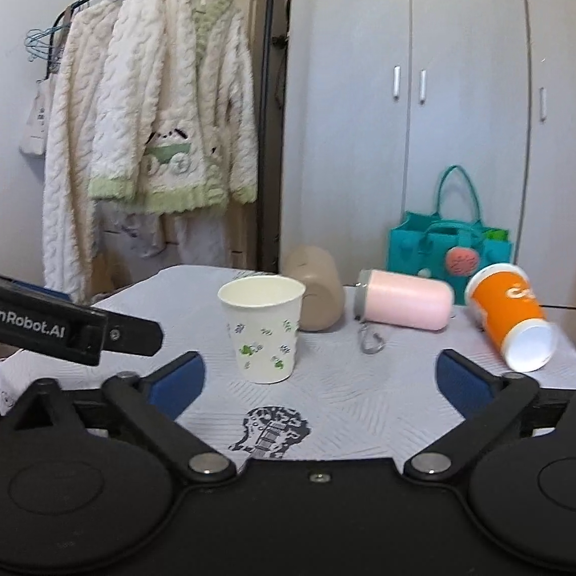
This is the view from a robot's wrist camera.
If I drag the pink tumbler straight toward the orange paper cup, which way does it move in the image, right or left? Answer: right
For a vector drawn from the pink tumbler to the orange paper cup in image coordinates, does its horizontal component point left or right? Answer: right
